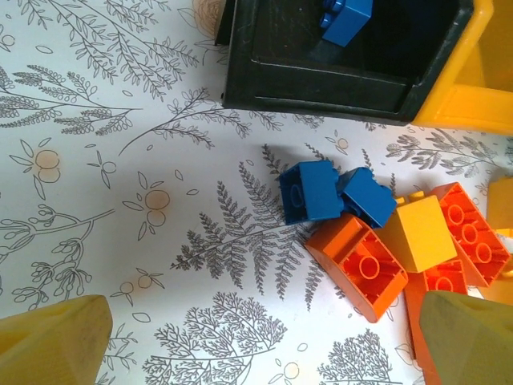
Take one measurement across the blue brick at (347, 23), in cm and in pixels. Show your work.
Actual span ≈ 3.0 cm
Edge pixels: (321, 23), (365, 23)
Span in the image = 365 - 321 = 44 px
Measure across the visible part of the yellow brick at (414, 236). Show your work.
Actual span ≈ 4.2 cm
Edge pixels: (400, 198), (426, 269)
Span in the image = √((426 - 400)² + (269 - 198)²) = 76 px
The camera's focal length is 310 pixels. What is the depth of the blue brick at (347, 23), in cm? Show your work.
Depth = focal length · actual span / span in the image = 310 · 3.0 / 44 = 21.1 cm
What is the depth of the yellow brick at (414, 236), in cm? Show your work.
Depth = focal length · actual span / span in the image = 310 · 4.2 / 76 = 17.1 cm
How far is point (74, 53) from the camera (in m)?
0.172
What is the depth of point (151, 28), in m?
0.187
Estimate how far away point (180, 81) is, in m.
0.187
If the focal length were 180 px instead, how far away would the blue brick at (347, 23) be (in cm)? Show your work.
Depth = focal length · actual span / span in the image = 180 · 3.0 / 44 = 12.3 cm
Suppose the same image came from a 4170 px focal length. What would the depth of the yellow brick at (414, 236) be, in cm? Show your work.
Depth = focal length · actual span / span in the image = 4170 · 4.2 / 76 = 230.4 cm
